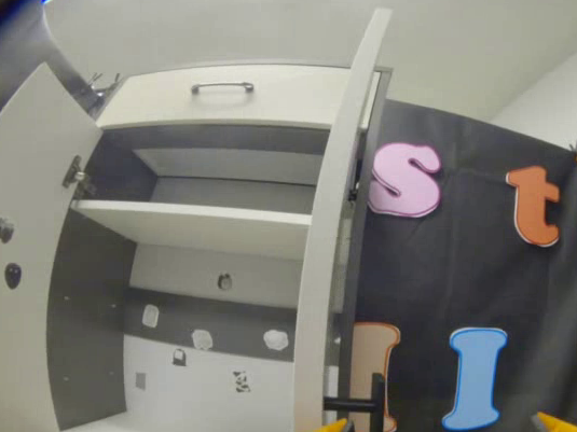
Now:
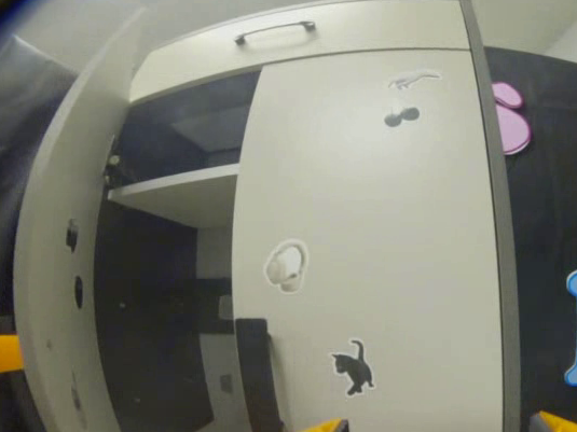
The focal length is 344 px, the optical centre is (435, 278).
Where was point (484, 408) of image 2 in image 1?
hidden
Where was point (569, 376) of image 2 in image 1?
[447, 421]
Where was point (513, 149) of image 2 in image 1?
[420, 212]
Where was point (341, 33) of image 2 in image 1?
[272, 99]
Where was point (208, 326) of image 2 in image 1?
[132, 329]
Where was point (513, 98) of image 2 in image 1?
[433, 163]
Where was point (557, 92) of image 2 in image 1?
[479, 158]
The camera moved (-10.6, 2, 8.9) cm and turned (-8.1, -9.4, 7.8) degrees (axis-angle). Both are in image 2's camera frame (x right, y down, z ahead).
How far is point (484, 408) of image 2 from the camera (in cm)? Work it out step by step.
Match in image 1: hidden, so can't triangulate
Depth by eye: about 30.9 cm
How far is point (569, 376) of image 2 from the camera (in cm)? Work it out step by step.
Match in image 1: (447, 421)
Lens distortion: too large to triangulate
Depth by eye: about 73.4 cm
